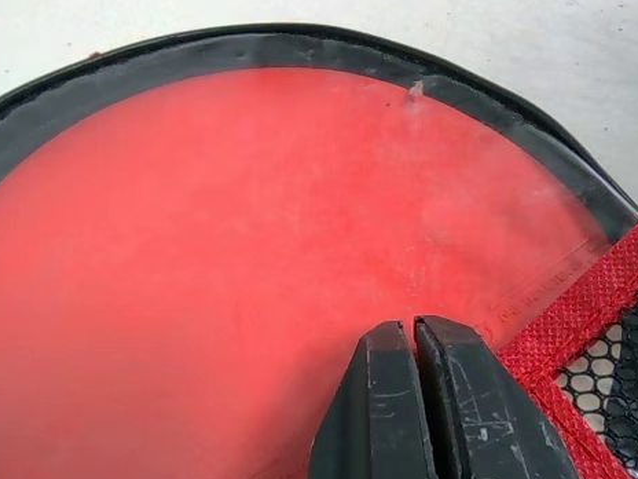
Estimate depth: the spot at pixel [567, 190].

124 millimetres

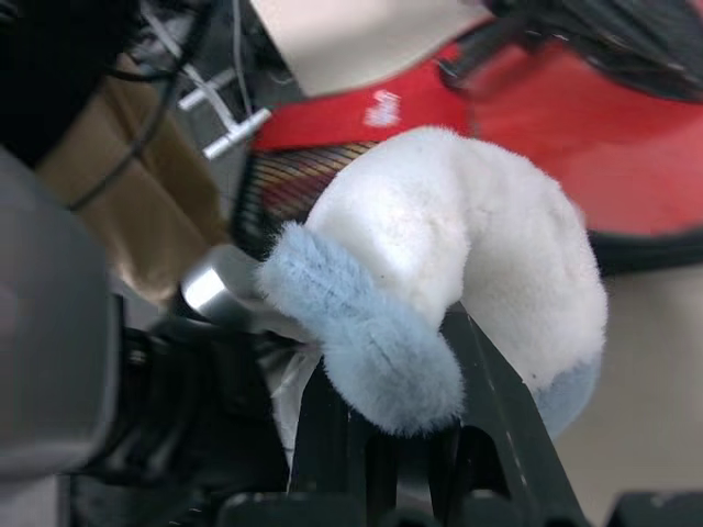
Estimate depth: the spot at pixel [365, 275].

64 millimetres

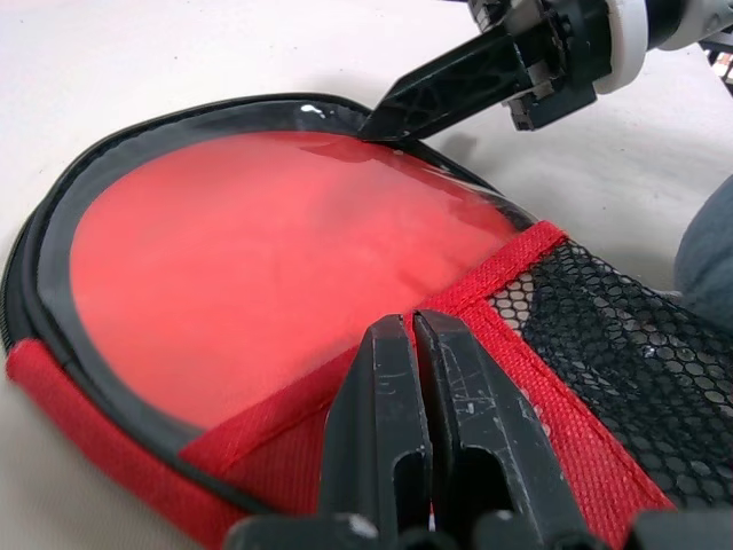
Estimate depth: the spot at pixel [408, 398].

67 millimetres

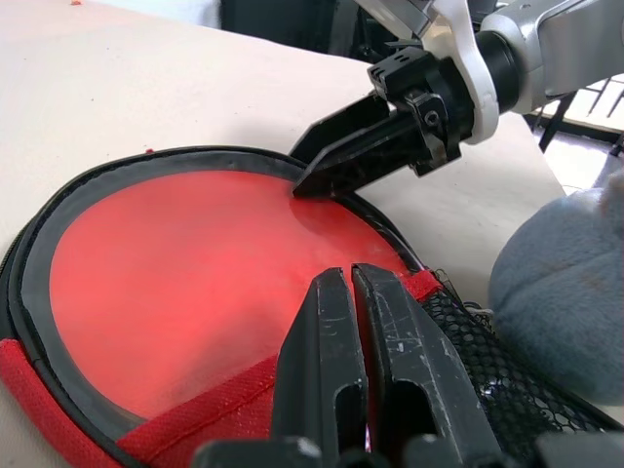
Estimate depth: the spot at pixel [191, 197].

191 millimetres

